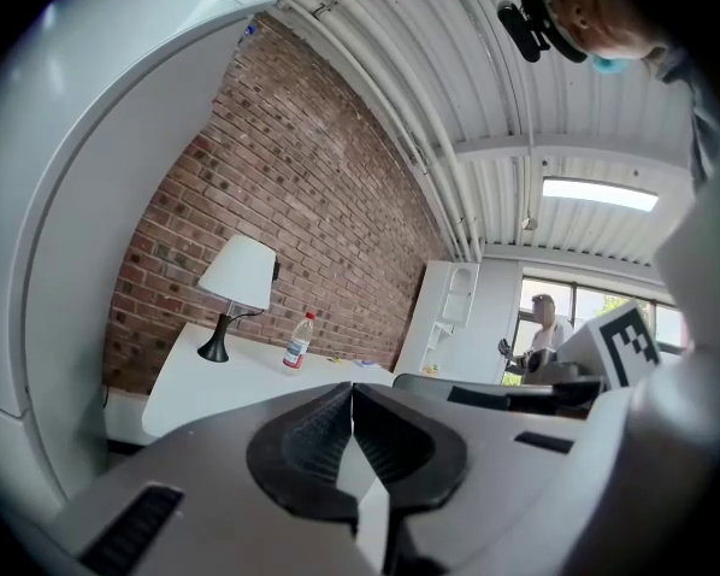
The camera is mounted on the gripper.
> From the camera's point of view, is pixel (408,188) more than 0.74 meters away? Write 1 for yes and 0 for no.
1
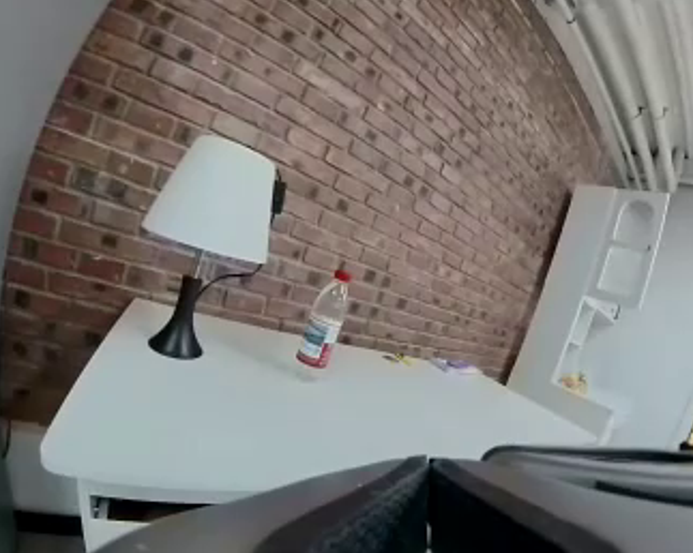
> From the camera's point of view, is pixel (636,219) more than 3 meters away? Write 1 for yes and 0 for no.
0
